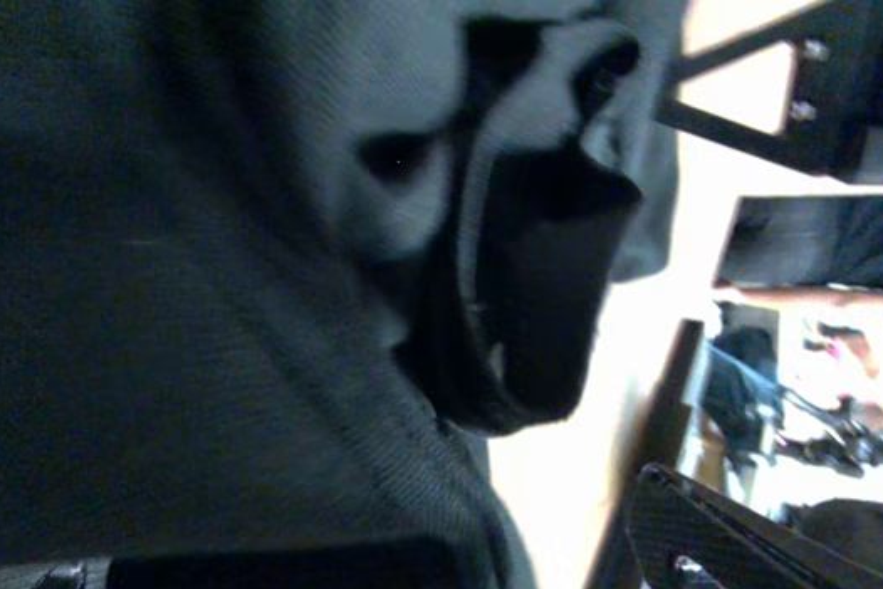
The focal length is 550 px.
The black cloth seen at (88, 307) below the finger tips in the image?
no
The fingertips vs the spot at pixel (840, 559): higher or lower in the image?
higher
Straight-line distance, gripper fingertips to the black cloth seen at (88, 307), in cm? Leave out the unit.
5.5
